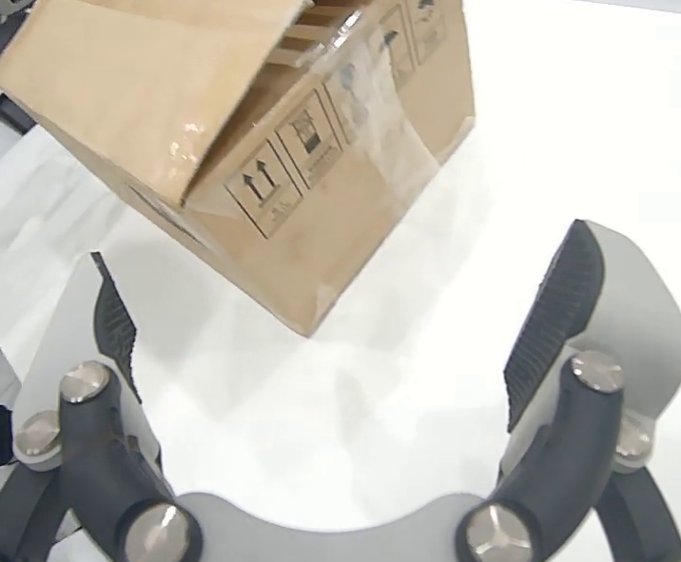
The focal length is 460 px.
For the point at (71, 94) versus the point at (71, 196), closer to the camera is the point at (71, 94).
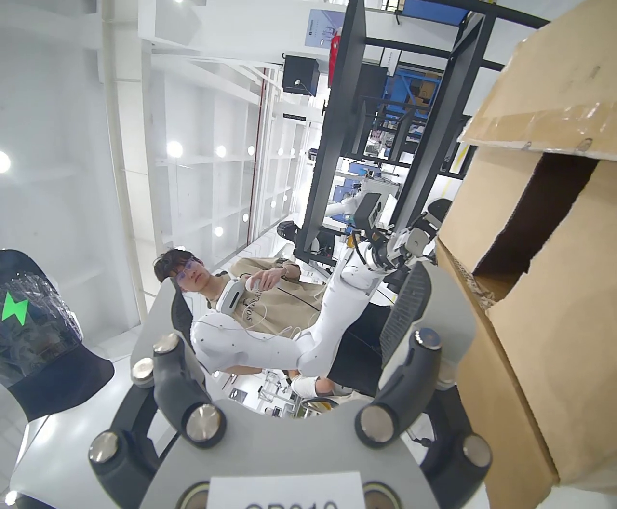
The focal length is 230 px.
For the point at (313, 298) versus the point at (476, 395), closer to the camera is the point at (476, 395).
